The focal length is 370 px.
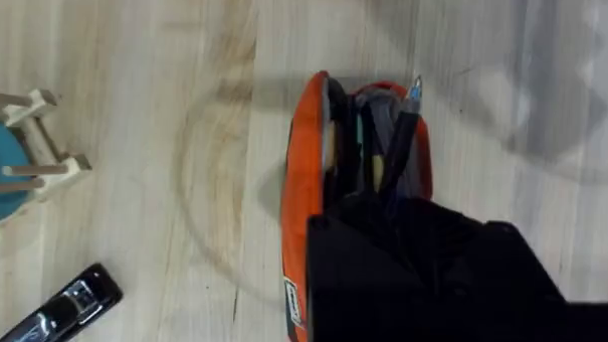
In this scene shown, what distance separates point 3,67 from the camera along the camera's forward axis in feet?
1.095

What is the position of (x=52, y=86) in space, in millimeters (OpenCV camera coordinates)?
(-230, -78, 331)

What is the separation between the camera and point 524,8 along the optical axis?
0.308 metres

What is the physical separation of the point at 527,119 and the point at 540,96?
0.022m

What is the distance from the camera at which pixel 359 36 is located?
1.037 feet

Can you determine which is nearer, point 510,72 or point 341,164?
point 341,164

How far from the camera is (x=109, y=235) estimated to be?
0.330 metres

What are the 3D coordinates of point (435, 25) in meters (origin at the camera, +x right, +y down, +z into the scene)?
(0.111, -0.123, 0.312)

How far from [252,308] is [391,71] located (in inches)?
9.42

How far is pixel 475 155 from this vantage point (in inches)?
12.29

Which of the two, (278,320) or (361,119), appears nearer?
(361,119)

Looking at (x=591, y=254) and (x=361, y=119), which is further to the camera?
(x=591, y=254)

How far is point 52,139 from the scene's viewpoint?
332 mm

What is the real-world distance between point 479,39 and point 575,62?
0.261 feet

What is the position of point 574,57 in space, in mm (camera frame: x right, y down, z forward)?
(224, -93, 307)

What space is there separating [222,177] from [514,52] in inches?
10.60

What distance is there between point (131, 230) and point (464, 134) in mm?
305

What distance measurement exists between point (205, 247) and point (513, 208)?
0.267 metres

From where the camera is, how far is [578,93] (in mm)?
307

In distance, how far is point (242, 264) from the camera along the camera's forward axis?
0.324 m

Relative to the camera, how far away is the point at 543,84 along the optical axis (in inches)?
12.14
